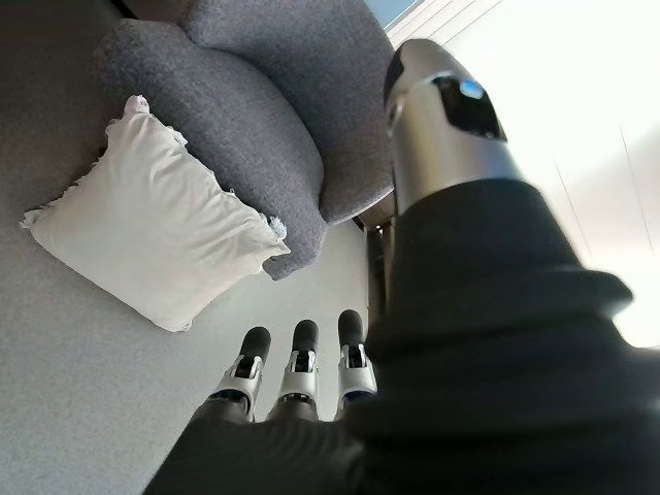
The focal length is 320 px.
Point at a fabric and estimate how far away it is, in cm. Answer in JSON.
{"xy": [147, 226], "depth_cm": 61.8}
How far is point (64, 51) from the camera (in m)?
0.971
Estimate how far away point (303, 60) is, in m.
1.104
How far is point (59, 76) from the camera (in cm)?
91.8
